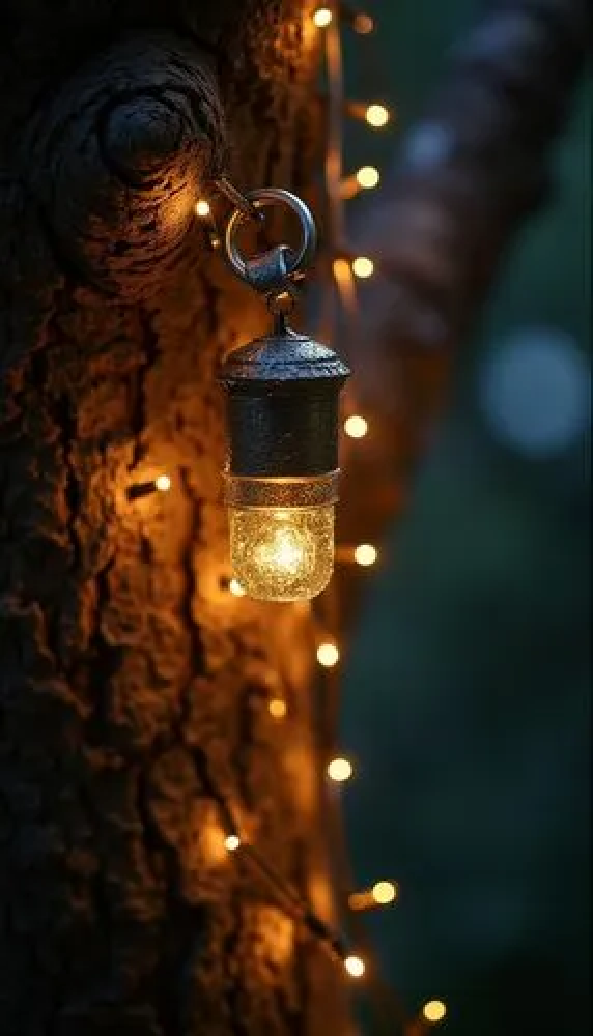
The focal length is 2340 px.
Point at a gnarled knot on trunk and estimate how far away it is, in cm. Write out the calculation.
Position in the image: (127, 160)
Edge pixels: (94, 284), (162, 36)
Apparent span = √((162 − 94)² + (284 − 36)²) = 257 px
Actual span ≈ 8.1 cm
Depth = focal length × actual span / apparent span = 2340 × 8.1 / 257 = 73.8 cm
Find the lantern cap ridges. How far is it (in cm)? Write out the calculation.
Position in the image: (283, 361)
Edge pixels: (222, 363), (341, 359)
Apparent span = √((341 − 222)² + (363 − 359)²) = 119 px
Actual span ≈ 3.8 cm
Depth = focal length × actual span / apparent span = 2340 × 3.8 / 119 = 74.7 cm
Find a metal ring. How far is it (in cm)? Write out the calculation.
Position in the image: (262, 204)
Edge pixels: (224, 235), (314, 224)
Apparent span = √((314 − 224)² + (235 − 224)²) = 91 px
Actual span ≈ 2.9 cm
Depth = focal length × actual span / apparent span = 2340 × 2.9 / 91 = 74.6 cm
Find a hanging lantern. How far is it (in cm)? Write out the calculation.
Position in the image: (283, 434)
Edge pixels: (278, 193), (283, 599)
Apparent span = √((283 − 278)² + (599 − 193)²) = 406 px
Actual span ≈ 13.2 cm
Depth = focal length × actual span / apparent span = 2340 × 13.2 / 406 = 76.1 cm
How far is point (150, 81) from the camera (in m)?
0.72
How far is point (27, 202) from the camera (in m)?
0.76
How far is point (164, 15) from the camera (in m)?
0.76
